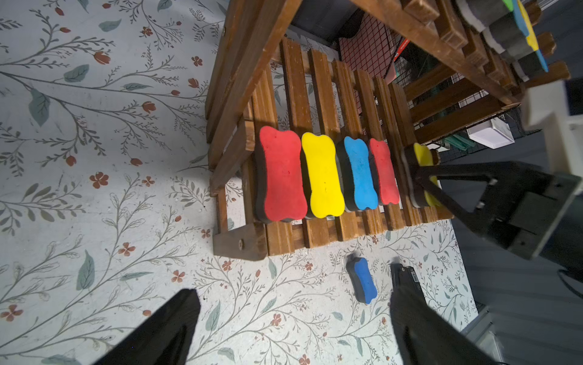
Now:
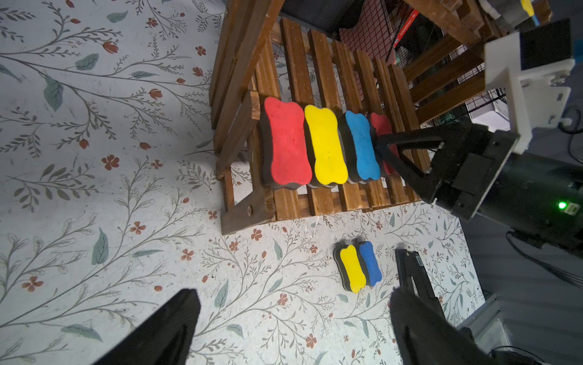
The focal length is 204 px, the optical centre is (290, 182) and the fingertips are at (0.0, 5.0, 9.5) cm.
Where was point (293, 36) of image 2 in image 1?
[293, 56]
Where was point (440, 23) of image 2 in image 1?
[444, 59]
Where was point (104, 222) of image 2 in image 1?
[91, 244]
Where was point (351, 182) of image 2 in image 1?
[347, 211]
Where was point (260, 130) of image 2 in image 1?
[254, 161]
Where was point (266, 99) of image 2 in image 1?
[262, 128]
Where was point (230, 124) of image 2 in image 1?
[225, 144]
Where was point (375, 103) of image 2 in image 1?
[374, 125]
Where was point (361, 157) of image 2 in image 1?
[359, 186]
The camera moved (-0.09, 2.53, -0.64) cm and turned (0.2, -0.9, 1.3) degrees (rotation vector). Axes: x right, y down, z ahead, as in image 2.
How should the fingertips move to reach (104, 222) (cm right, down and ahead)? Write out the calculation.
Same point in image 1: (91, 244)
Lens distortion: small
With the camera's turn undone = (91, 244) rotated by (-0.2, 0.9, -1.3) degrees = (98, 248)
Disparity in y = 248 - 222 = 26 px
Pixels from centre = 248 - 182 = 66 px
Depth = (focal length × move down - pixels from centre × move ahead) / disparity = (204 × 2.53 - 66 × (-0.64)) / 26 = (516.12 - (-42.24)) / 26 = 558.36 / 26 = 21.5 cm
Right of the camera ≈ -19.7 cm
Down from the camera ≈ 3.9 cm
Offset = (right, down, depth) - fingertips = (-19.7, 3.9, 21.5) - (0.0, 5.0, 9.5) = (-19.7, -1.1, 12.0) cm
If I closed now, would that point be between the fingertips? no
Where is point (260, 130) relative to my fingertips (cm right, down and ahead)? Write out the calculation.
Same point in image 1: (254, 161)
Lens distortion: small, but non-square pixels can throw off triangulation
Depth by eye ≈ 17.2 cm
Right of the camera ≈ -2.6 cm
Down from the camera ≈ -4.1 cm
Offset = (right, down, depth) - fingertips = (-2.6, -4.1, 17.2) - (0.0, 5.0, 9.5) = (-2.6, -9.1, 7.7) cm
If I closed now, would that point be between the fingertips? no
